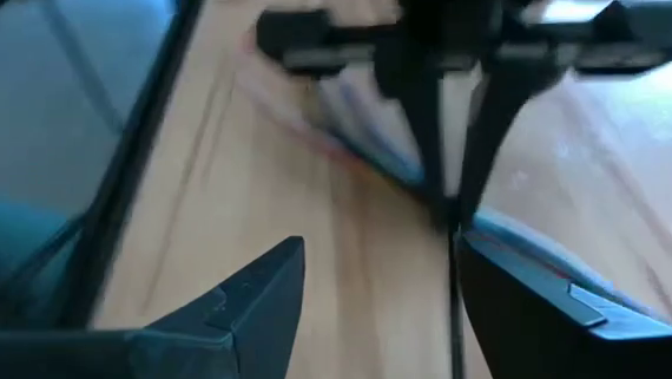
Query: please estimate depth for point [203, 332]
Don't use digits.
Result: six centimetres
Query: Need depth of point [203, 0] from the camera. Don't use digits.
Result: thirty-two centimetres
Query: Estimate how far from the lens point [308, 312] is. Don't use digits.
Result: sixteen centimetres
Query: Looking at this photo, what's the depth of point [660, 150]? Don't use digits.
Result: twenty-three centimetres
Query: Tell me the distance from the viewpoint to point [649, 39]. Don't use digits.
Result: fourteen centimetres
